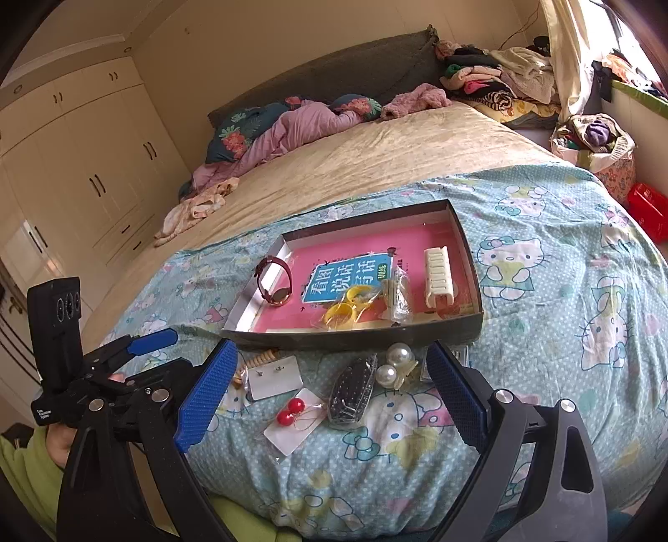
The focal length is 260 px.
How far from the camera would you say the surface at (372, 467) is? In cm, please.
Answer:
16.8 cm.
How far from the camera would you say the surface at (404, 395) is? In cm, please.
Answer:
21.2 cm.
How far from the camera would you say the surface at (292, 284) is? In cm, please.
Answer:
38.7 cm.
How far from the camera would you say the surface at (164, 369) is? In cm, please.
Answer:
14.1 cm.
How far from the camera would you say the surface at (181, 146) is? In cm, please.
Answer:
230.4 cm.
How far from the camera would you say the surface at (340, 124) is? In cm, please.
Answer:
134.9 cm.
